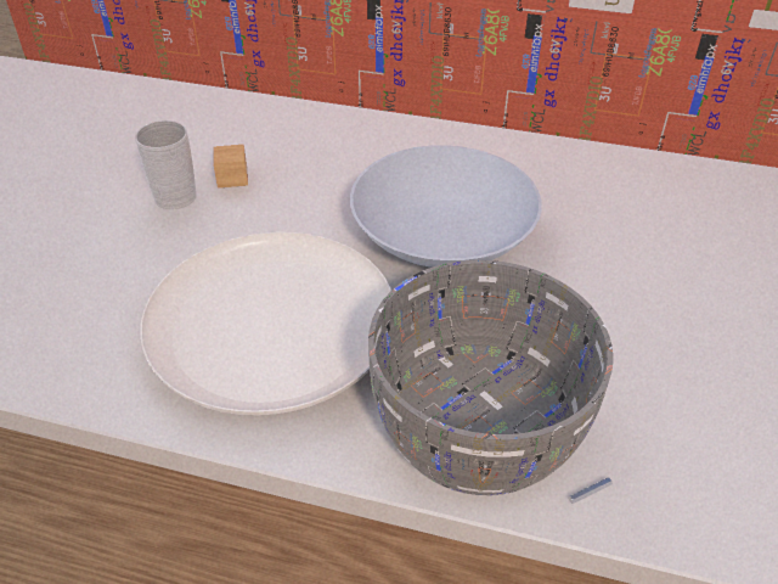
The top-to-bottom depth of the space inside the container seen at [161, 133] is 0.069 m.
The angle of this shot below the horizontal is 43°.
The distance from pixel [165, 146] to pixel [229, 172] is 0.085 m.
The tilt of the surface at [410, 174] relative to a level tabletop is 47°.
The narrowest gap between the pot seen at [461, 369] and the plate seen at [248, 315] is 0.012 m.
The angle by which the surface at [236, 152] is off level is 0°.
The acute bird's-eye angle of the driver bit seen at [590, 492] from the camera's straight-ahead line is 63°.
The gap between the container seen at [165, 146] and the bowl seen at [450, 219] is 0.170 m.
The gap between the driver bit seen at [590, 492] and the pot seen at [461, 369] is 0.020 m.
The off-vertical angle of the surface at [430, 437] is 1°.
